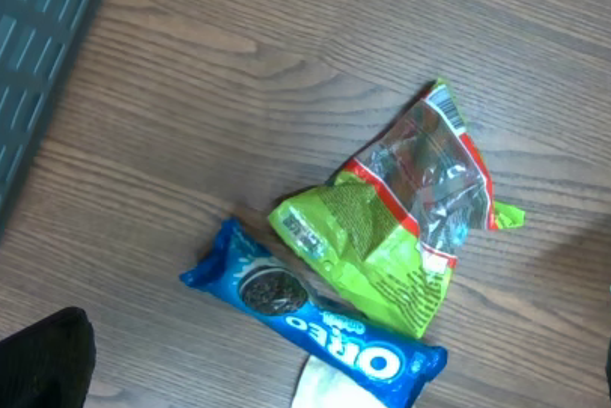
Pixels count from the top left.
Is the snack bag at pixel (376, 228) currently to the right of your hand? Yes
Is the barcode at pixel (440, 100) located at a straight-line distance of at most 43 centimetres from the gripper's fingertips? Yes
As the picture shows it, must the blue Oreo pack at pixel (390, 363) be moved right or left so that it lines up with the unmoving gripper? Left
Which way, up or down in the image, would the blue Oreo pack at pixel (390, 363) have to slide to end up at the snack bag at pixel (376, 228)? Up
